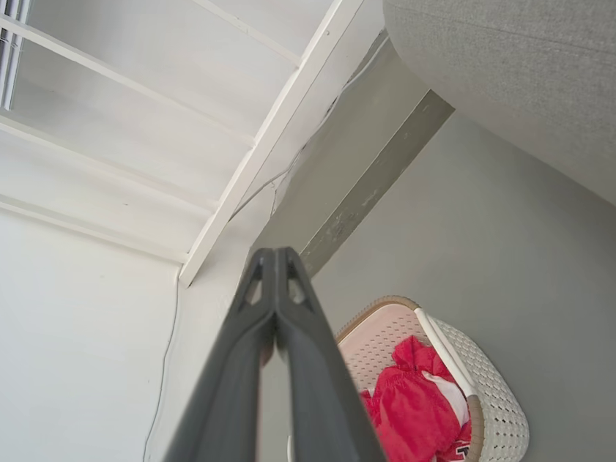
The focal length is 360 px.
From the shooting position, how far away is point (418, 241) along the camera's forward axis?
0.656 metres

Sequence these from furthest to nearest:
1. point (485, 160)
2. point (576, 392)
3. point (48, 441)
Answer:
point (48, 441)
point (485, 160)
point (576, 392)

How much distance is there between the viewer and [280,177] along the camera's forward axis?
3.593ft

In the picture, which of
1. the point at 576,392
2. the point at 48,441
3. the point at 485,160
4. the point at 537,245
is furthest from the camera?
the point at 48,441

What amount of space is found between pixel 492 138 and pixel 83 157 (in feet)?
2.521

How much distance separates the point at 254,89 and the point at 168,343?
732 mm

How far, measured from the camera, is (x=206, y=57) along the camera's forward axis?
874mm

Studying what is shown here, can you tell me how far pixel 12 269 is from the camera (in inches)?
29.73

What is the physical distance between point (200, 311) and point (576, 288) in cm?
85.5

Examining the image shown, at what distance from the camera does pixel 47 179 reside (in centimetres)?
80.7

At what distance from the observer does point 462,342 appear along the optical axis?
1.474 feet

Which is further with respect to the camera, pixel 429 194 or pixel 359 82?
pixel 359 82

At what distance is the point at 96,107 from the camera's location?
2.831 feet

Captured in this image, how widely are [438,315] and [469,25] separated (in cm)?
41.0

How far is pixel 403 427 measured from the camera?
0.449 meters

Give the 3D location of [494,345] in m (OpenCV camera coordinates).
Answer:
(0.239, 0.148, 0.492)

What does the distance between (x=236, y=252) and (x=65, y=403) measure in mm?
590

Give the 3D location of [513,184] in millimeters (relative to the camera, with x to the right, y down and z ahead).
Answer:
(293, -67, 546)

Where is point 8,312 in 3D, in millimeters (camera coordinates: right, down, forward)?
(-694, 191, 744)

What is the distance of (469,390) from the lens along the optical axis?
13.87 inches

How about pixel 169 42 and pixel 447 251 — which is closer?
pixel 447 251

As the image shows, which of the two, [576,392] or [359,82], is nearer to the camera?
[576,392]

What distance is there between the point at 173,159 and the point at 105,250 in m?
0.317
